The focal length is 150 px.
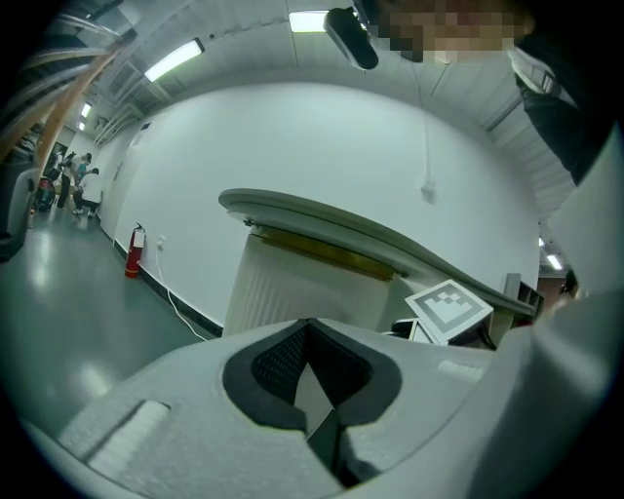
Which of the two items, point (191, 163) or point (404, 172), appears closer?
point (404, 172)

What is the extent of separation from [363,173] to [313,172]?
295mm

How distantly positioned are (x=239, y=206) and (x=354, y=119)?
115.4 cm

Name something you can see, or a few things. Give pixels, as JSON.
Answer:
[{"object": "red fire extinguisher", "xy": [133, 252]}, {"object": "cable", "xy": [175, 309]}]

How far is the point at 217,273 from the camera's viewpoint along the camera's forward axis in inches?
32.26

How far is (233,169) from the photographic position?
873mm

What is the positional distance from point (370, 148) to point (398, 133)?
0.975 feet

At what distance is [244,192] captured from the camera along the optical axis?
0.158 meters

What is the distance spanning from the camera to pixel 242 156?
878mm

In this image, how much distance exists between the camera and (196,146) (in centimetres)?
94.4

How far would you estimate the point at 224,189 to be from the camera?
858mm

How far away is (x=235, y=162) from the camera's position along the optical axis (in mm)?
878

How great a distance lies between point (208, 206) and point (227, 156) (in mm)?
397

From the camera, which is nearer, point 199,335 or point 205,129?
point 199,335

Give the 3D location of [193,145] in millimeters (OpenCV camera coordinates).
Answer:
(-1050, -912, 950)

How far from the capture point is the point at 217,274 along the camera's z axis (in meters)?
0.819

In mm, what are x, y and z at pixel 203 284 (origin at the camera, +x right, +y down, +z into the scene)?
(-704, 243, 825)

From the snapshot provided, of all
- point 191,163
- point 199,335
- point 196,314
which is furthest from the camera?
point 191,163
